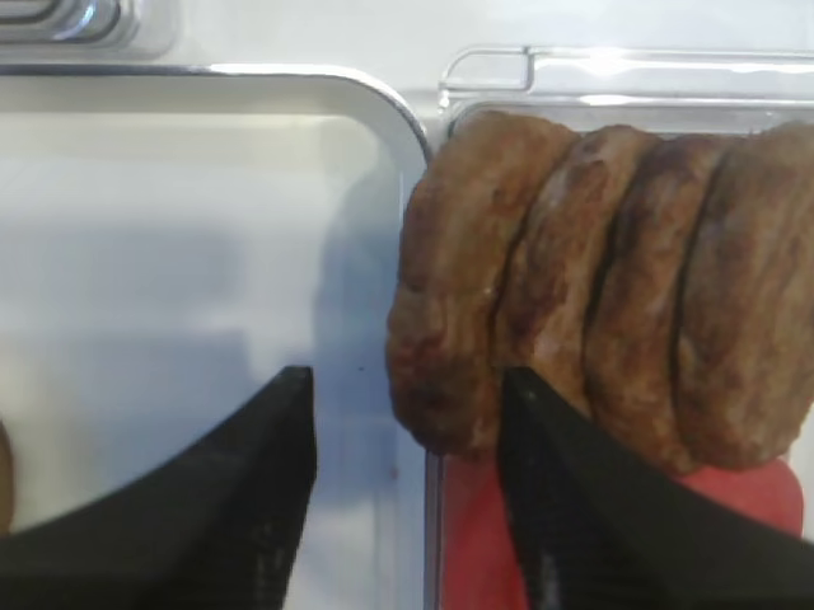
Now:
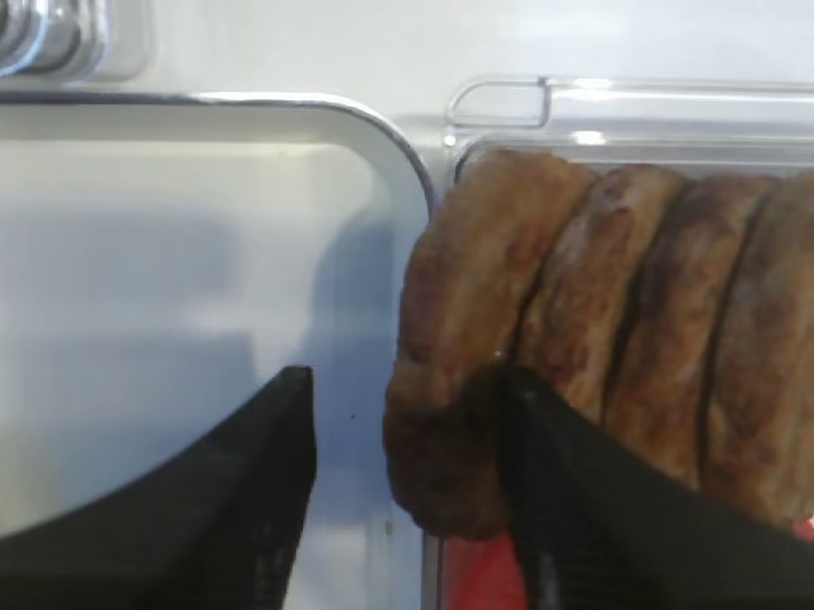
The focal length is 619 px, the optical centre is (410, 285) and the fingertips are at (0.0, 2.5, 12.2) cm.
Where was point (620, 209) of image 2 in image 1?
[596, 161]
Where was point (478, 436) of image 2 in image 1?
[469, 359]
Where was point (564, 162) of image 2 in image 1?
[547, 121]
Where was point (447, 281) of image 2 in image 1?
[440, 219]
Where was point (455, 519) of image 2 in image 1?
[450, 433]
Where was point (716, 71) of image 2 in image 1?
[689, 41]
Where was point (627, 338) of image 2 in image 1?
[604, 278]
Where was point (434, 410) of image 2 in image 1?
[429, 332]
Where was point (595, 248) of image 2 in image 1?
[574, 196]
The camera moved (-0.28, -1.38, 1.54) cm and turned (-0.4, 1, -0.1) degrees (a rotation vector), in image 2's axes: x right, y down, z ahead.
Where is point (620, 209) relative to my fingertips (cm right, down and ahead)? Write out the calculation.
In image 1: (596, 161)
Lens distortion: small
Corrected for the turn = (596, 161) rotated by (0.4, -1, 0.1) degrees = (585, 157)
Parallax in y = 157 - 209 = -52 px
Pixels from centre = 157 - 285 = -128 px
Depth = (focal length * move down - pixels from centre * move ahead) / parallax = (619 * (-1.38) - (-128) * 1.54) / (-52) = (-854.22 - (-197.12)) / (-52) = -657.1 / (-52) = 12.6 cm
Right of the camera = (x - centre x) * depth / focal length = (620 - 410) * 12.6 / 619 = 4.3 cm
Down from the camera = (y - centre y) * depth / focal length = (209 - 285) * 12.6 / 619 = -1.5 cm
Offset = (right, down, depth) - fingertips = (4.3, -1.5, 12.6) - (0.0, 2.5, 12.2) = (4.3, -4.0, 0.4) cm
If I closed now, would that point be between the fingertips? no
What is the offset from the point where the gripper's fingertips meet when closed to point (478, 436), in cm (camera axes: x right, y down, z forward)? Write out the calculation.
In image 1: (469, 359)
Lens distortion: small
Corrected for the turn = (469, 359) rotated by (0.4, -1, 0.1) degrees = (458, 355)
Parallax in y = 355 - 436 = -81 px
Pixels from centre = 355 - 285 = 70 px
Depth = (focal length * move down - pixels from centre * move ahead) / parallax = (619 * (-1.38) - 70 * 1.54) / (-81) = (-854.22 - 107.8) / (-81) = -962.02 / (-81) = 11.9 cm
Right of the camera = (x - centre x) * depth / focal length = (478 - 410) * 11.9 / 619 = 1.3 cm
Down from the camera = (y - centre y) * depth / focal length = (436 - 285) * 11.9 / 619 = 2.9 cm
Offset = (right, down, depth) - fingertips = (1.3, 2.9, 11.9) - (0.0, 2.5, 12.2) = (1.3, 0.4, -0.3) cm
If I closed now, would that point be between the fingertips? yes
